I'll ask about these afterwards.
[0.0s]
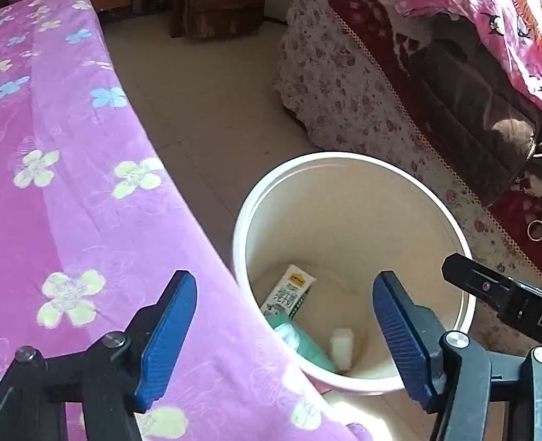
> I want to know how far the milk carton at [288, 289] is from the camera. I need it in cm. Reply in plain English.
48.8cm or so.
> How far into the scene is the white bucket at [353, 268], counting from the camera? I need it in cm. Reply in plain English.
It's about 50.8cm away.
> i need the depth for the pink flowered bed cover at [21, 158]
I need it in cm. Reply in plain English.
Estimated at 18.6cm.
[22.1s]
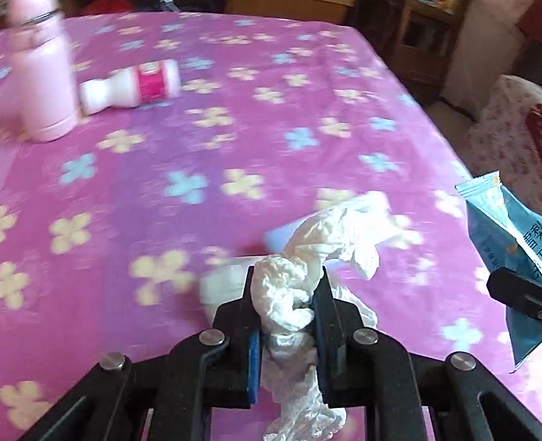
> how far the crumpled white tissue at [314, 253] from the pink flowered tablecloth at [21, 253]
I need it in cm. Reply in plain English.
Straight line: 24.2cm.
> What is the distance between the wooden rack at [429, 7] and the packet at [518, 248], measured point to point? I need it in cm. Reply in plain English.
They're about 146.1cm apart.
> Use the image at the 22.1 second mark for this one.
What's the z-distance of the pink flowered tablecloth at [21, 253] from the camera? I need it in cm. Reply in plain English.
The pink flowered tablecloth at [21, 253] sits about 20.5cm away.
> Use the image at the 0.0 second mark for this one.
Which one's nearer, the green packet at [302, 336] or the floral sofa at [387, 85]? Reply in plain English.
Should be the green packet.
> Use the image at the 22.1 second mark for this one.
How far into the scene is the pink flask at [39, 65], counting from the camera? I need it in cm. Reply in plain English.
21.4cm or so.
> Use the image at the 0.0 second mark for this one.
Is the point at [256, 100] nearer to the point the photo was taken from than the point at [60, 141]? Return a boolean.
false
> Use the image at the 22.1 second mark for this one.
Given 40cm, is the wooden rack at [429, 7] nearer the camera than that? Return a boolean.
false
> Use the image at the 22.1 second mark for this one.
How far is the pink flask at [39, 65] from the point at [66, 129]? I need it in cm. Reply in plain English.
Around 8.3cm.
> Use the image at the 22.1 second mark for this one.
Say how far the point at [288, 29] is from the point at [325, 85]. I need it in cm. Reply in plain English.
roughly 23.4cm
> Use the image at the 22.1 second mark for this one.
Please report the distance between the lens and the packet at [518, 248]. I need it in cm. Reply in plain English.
Estimated at 13.4cm.
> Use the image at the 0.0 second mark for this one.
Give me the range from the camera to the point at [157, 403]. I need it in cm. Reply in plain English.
Approximately 12.7cm.
